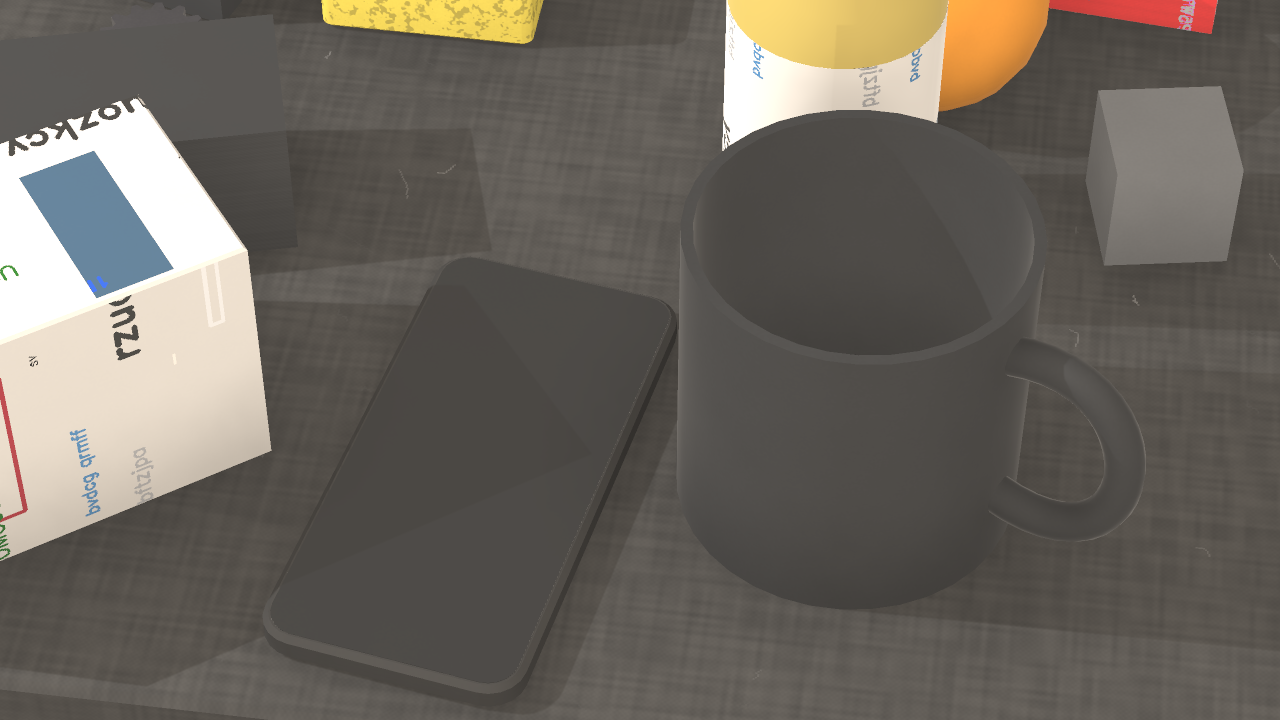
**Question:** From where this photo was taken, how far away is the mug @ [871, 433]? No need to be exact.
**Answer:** The depth is 76 centimetres.

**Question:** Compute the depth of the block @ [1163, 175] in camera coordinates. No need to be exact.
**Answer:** Somewhere near 87 centimetres.

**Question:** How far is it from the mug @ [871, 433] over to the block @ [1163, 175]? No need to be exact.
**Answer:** That's roughly 15 centimetres.

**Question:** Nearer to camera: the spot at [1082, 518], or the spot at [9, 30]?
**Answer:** The spot at [1082, 518], by the look of it.

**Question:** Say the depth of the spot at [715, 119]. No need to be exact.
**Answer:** I'd say 93 centimetres.

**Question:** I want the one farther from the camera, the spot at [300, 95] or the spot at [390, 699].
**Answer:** Looks like the spot at [300, 95].

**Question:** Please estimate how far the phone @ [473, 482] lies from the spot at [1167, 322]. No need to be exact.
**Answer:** approx 20 centimetres

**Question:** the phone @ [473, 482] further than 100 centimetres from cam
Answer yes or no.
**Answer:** No

